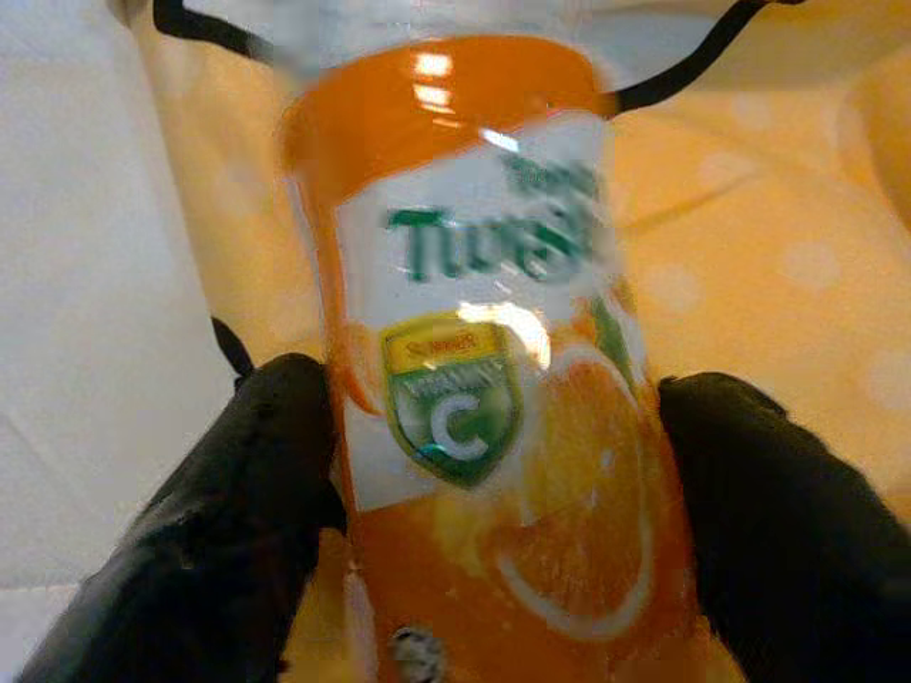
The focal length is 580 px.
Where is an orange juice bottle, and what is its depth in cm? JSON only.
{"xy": [520, 539], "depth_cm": 7.0}
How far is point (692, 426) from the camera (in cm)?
8.3
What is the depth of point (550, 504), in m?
0.072
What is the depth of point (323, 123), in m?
0.083
